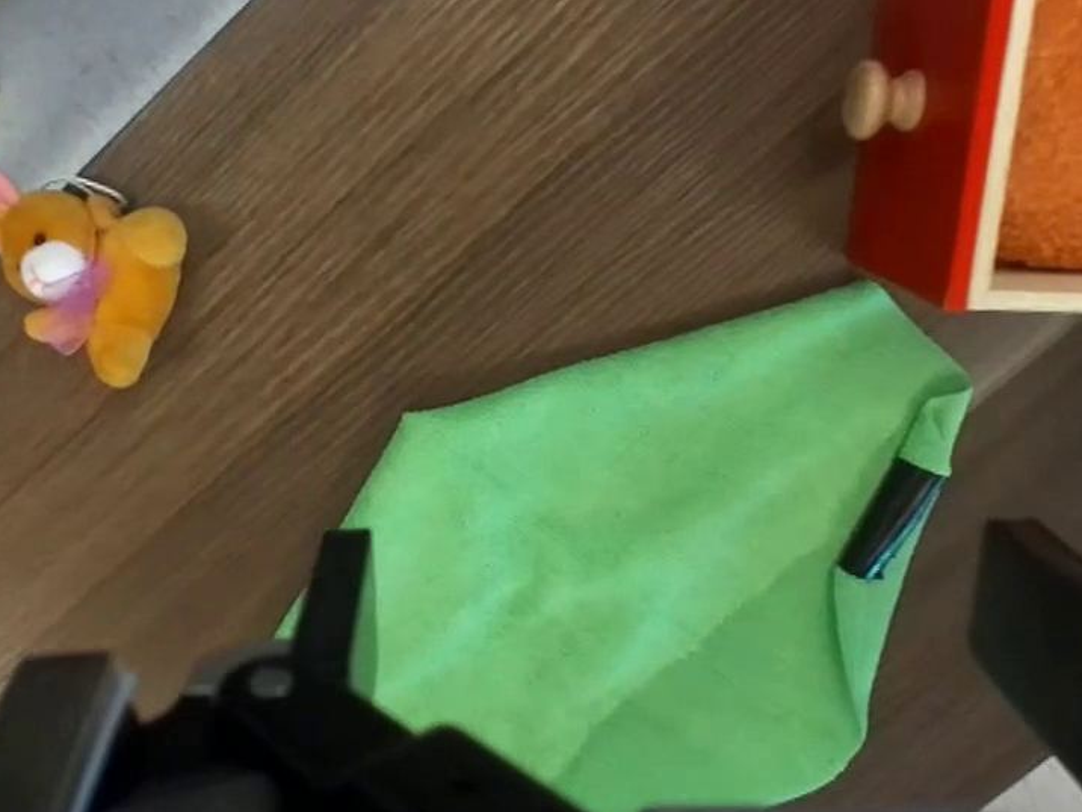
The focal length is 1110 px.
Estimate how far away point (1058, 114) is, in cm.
34.5
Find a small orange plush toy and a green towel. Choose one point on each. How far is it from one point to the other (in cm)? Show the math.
Small orange plush toy: at (92, 256), depth: about 35.2 cm
Green towel: at (609, 513), depth: about 43.0 cm
Offset in the image plane: about 19.2 cm
Depth offset = 43.0 - 35.2 = 7.8 cm
Total distance = sqrt(offset in the image plane^2 + depth offset^2) = sqrt(19.2^2 + 7.8^2) = 20.7 cm
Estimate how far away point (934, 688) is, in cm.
47.6
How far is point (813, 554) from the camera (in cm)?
44.4
